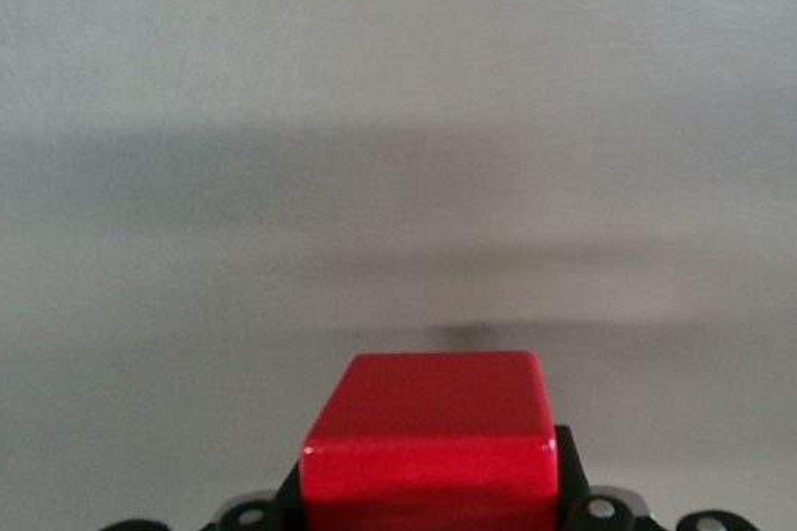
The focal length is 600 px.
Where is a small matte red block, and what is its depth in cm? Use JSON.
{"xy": [427, 463], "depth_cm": 11.5}
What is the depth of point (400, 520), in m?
0.12
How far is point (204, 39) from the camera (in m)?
0.17
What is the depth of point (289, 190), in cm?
17.5
